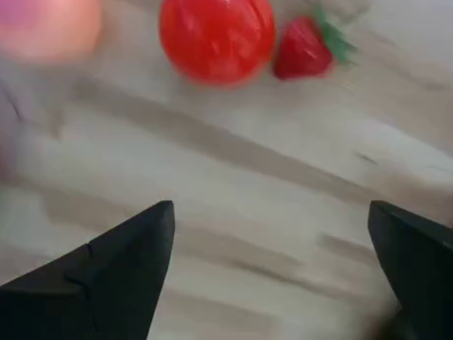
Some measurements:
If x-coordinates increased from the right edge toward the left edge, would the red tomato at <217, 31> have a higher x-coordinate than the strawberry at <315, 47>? yes
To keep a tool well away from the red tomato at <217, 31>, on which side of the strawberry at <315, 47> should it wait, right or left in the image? right
